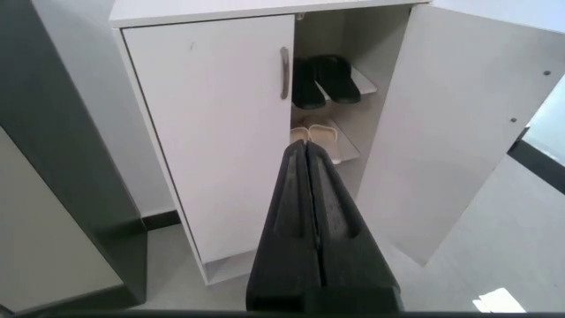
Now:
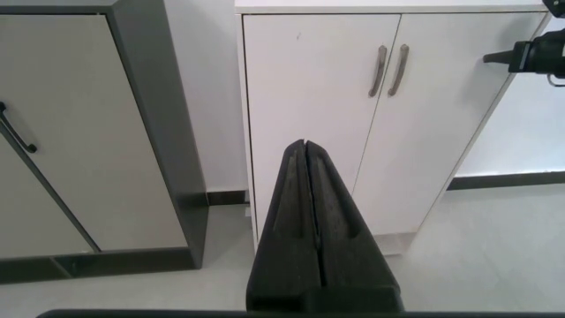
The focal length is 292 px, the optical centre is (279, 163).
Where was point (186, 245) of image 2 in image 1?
[121, 282]
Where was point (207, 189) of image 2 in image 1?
[141, 214]
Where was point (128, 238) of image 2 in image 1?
[46, 289]
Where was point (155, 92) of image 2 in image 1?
[43, 122]
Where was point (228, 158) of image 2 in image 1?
[158, 179]
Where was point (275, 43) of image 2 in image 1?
[167, 56]
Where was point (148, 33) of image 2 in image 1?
[20, 56]
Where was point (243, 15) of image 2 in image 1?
[121, 29]
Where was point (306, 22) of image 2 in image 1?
[196, 30]
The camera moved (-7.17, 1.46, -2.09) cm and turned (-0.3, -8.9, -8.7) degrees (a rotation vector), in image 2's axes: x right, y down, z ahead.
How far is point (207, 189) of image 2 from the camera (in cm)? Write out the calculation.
In image 1: (141, 214)
Lens distortion: small
With the camera's turn undone = (141, 214) rotated by (0.3, 8.9, 8.7) degrees = (188, 193)
Shift in x = 188 − 207 = -19 px
Pixels from centre = 188 − 279 = -91 px
Depth = (focal length × move right − pixels from centre × move ahead) / shift = (292 × (-7.17) − (-91) × (-2.09)) / (-19) = (-2093.64 − 190.19) / (-19) = -2283.83 / (-19) = 120.2 cm
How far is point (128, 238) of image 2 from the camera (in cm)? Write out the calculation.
In image 1: (46, 289)
Lens distortion: small
With the camera's turn undone = (46, 289) rotated by (0.3, 8.9, 8.7) degrees = (99, 245)
Shift in x = 99 − 128 = -29 px
Pixels from centre = 99 − 279 = -180 px
Depth = (focal length × move right − pixels from centre × move ahead) / shift = (292 × (-7.17) − (-180) × (-2.09)) / (-29) = (-2093.64 − 376.2) / (-29) = -2469.84 / (-29) = 85.2 cm
